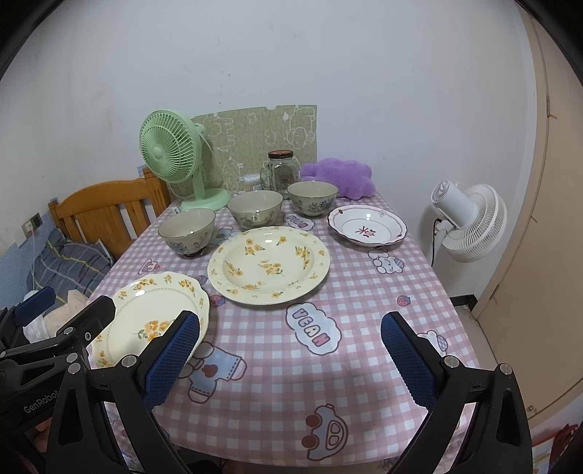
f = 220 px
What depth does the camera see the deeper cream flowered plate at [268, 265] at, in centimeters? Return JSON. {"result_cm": 40.1}
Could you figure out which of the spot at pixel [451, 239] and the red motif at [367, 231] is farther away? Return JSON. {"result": "spot at pixel [451, 239]"}
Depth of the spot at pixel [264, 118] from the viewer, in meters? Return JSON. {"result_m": 0.608}
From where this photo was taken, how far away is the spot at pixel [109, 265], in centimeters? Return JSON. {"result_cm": 82.1}
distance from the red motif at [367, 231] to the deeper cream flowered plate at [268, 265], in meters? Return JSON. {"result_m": 0.237}
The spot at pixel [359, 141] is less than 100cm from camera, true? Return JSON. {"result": true}
